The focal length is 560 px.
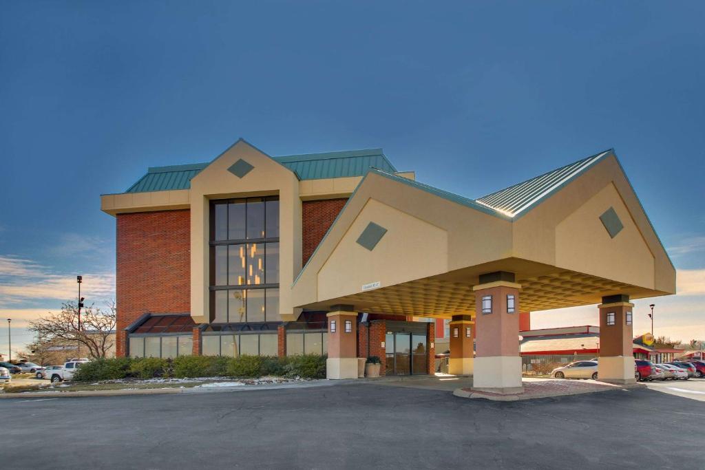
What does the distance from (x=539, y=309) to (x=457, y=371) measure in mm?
6146

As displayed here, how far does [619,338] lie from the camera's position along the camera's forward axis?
24297 mm

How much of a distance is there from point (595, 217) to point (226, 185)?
22.0 meters

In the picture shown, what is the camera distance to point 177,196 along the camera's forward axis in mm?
35562

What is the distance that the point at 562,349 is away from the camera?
50.8 m

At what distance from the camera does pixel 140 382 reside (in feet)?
89.6

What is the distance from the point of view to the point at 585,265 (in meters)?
18.2

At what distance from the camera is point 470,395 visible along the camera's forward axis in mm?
17562

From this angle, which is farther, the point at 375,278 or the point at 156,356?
the point at 156,356

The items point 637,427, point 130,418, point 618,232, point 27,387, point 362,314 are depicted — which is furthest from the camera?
point 362,314

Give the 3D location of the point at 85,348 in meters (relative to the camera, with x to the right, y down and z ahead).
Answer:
(-30.58, 12.99, 64.50)

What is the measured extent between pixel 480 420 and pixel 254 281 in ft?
76.5

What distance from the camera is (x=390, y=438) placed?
10969mm

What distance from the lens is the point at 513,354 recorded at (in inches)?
700

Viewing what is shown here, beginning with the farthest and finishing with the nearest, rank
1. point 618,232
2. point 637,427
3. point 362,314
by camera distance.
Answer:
point 362,314
point 618,232
point 637,427

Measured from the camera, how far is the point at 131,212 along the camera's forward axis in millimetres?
36875

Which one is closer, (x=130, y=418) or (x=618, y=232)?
(x=130, y=418)

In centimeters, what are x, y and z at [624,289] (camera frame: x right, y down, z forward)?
(1092, 218, 2262)

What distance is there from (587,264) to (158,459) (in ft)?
47.0

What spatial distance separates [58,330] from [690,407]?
135 ft

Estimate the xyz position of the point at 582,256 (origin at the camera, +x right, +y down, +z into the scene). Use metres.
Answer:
(7.40, 0.69, 18.12)

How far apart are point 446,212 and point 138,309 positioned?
2487 cm

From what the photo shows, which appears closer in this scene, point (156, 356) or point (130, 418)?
point (130, 418)
